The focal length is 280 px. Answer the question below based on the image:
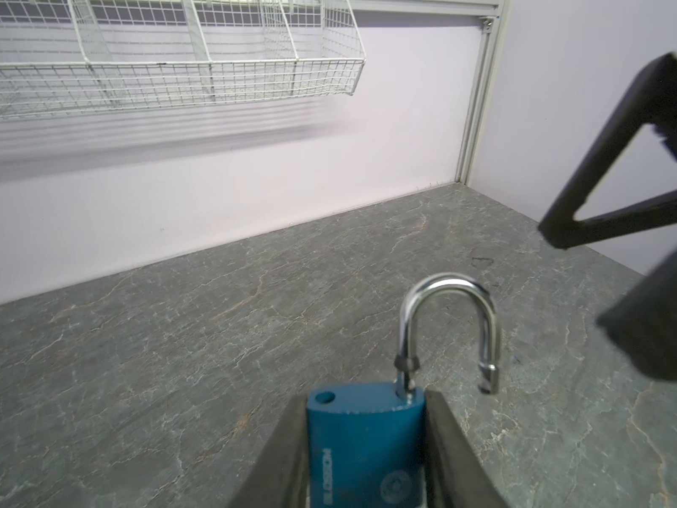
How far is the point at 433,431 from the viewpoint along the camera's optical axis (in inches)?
2.94

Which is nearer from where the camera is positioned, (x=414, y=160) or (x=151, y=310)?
(x=151, y=310)

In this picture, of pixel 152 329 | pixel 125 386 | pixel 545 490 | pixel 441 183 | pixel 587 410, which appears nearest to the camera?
pixel 545 490

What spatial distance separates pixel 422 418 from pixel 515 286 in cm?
47.4

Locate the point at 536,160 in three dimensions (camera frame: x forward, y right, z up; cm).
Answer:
(65.2, 48.2, 21.2)

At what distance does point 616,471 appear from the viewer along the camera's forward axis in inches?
10.31

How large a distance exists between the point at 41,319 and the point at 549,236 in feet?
2.128

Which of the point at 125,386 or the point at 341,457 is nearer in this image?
the point at 341,457

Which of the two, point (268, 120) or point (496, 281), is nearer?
point (496, 281)

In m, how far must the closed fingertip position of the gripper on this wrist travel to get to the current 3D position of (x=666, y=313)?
0.082

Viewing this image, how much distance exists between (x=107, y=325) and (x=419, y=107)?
74.5cm

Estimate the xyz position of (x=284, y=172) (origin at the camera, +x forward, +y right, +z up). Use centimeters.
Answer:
(63.1, -11.4, 16.6)

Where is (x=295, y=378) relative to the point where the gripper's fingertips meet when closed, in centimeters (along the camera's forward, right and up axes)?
(26.9, -5.8, -9.5)

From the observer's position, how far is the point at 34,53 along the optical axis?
41.1 centimetres

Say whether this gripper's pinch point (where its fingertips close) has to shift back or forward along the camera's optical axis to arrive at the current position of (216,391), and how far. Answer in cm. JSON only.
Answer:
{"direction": "forward", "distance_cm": 26.3}

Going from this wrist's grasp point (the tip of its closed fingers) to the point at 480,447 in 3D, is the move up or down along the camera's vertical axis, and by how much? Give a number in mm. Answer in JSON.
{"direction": "down", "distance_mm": 139}

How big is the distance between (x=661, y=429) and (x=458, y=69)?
29.06 inches

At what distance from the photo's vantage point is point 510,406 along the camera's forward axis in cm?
31.7

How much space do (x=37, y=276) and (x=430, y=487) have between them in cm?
69.0

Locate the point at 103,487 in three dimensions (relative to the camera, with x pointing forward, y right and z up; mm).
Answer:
(291, -220, -206)

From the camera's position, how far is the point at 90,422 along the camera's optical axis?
13.40 inches

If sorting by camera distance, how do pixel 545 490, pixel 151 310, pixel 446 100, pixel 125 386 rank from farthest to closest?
pixel 446 100 > pixel 151 310 > pixel 125 386 > pixel 545 490

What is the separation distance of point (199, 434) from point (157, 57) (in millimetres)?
493

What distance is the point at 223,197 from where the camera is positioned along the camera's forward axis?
1.963 feet

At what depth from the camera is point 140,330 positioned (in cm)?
43.8

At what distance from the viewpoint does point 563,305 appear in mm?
430

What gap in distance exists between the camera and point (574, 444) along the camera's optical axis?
0.929 ft
